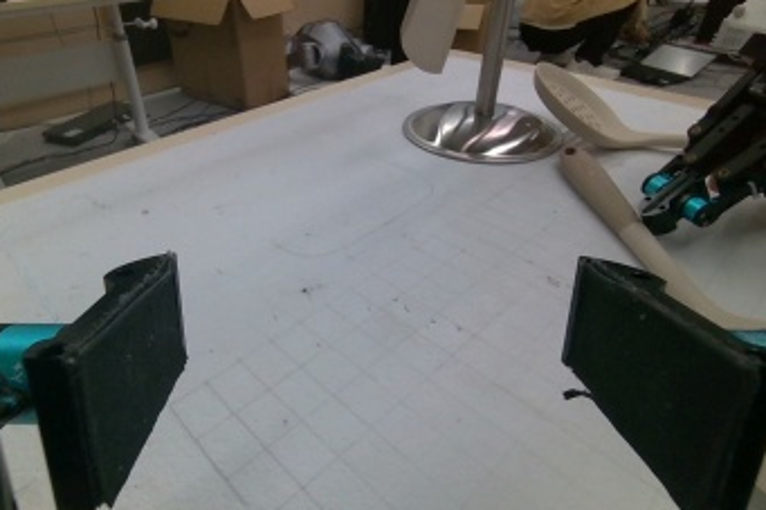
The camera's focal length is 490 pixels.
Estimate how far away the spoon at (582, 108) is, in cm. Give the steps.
Physical size ≈ 12.2 cm
Edges: (535, 83), (656, 147)
Size in the image = √((656 − 535)² + (147 − 83)²) = 137 px
Distance from the camera = focal length × physical size / size in the image = 490 × 12.2 / 137 = 43.6 cm
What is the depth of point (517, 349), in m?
0.246
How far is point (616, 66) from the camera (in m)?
2.746
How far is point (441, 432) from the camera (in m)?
0.209
